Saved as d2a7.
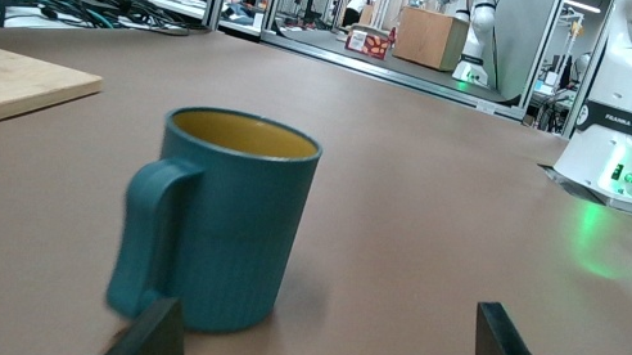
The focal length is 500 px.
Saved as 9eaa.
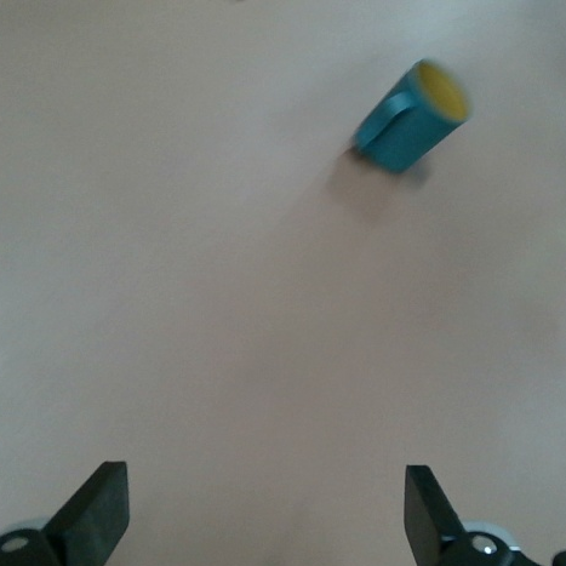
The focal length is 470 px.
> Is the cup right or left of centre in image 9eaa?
right
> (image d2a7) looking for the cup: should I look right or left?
left
